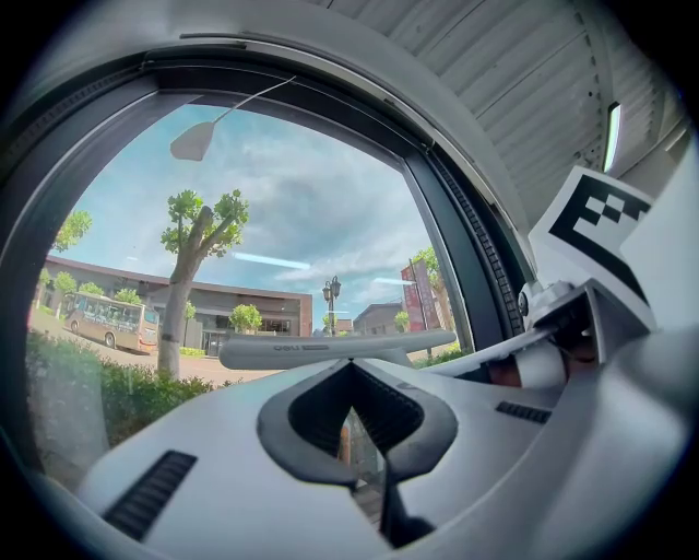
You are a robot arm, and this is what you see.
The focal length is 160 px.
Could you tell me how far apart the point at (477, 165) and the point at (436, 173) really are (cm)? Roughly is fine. 135
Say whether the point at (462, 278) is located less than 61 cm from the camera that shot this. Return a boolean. True
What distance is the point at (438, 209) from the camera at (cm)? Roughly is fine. 35
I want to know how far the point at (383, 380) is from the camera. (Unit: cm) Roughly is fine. 7
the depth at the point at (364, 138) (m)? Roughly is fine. 0.39
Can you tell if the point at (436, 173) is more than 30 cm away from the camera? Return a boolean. True
